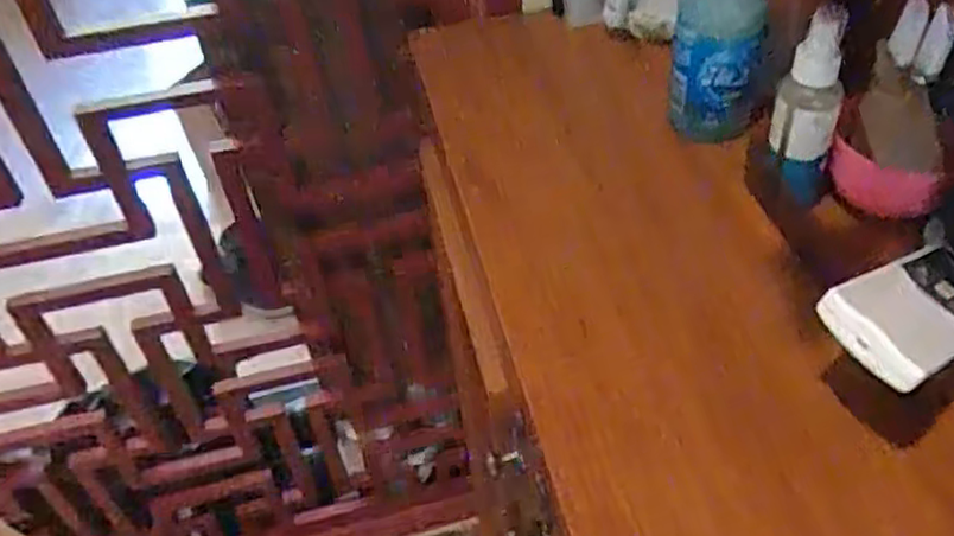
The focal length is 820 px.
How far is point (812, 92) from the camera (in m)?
0.52
